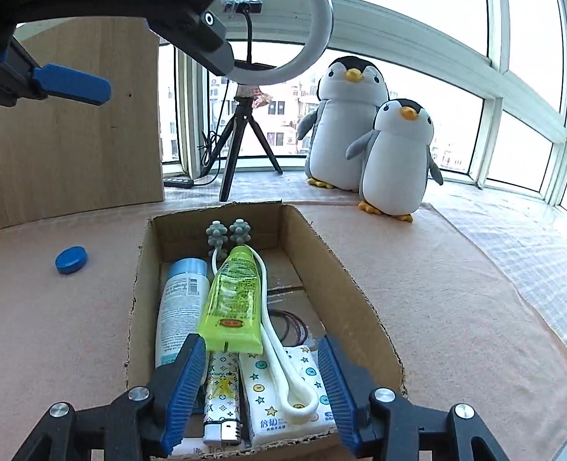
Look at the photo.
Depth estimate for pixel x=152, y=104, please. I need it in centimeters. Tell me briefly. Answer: Pixel x=152, y=104 has a depth from the camera of 41.6 cm.
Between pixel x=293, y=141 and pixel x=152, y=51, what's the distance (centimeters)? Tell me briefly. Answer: Measured point to point, pixel x=293, y=141 and pixel x=152, y=51 are 37.5 cm apart.
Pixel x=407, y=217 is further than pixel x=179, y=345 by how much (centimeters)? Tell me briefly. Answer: The extra depth of pixel x=407, y=217 over pixel x=179, y=345 is 29.1 cm.
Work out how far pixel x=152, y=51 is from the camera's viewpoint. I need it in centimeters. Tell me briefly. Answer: The depth of pixel x=152, y=51 is 38.0 cm.
